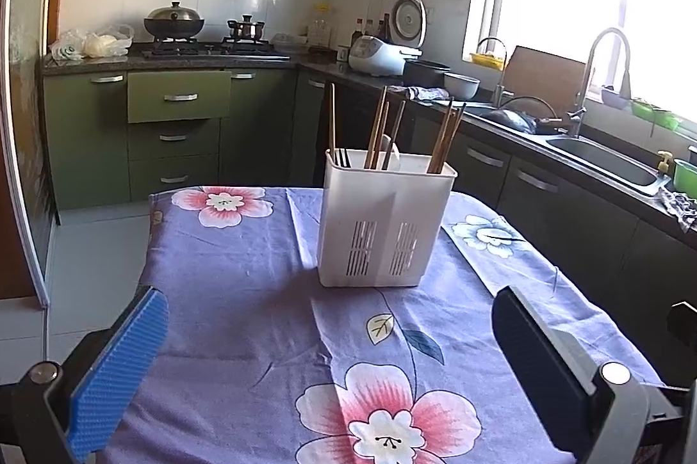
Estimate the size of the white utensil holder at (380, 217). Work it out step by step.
Physical span ≈ 15.9 cm
Edges: (380, 286), (391, 157)
Apparent span = √((391 - 380)² + (286 - 157)²) = 129 px
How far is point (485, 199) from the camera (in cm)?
109.9
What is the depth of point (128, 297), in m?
1.336
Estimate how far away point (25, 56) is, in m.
1.127
